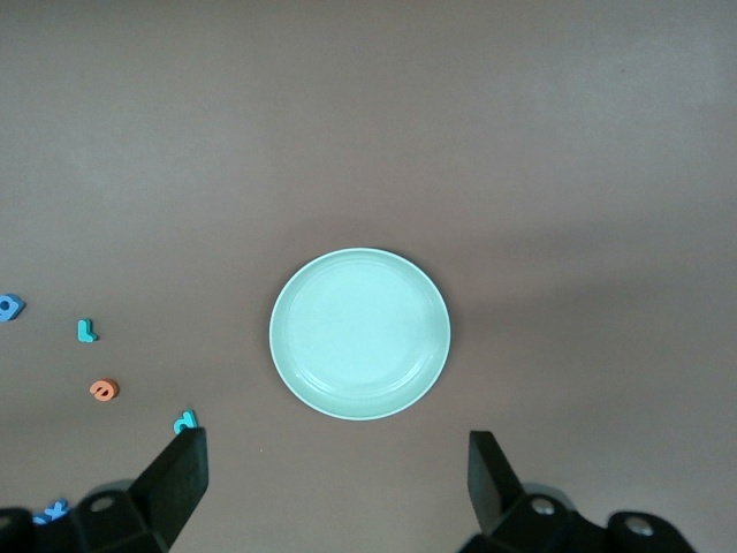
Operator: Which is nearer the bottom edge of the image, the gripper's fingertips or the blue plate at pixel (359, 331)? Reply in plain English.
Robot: The gripper's fingertips are closer to the bottom edge than the blue plate at pixel (359, 331).
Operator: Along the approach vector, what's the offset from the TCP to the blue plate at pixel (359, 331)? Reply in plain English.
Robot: 34.3 cm more.
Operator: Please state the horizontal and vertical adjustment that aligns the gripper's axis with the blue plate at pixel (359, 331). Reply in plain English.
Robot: It's 0.1 cm to the right and 4.0 cm down in the gripper's frame.
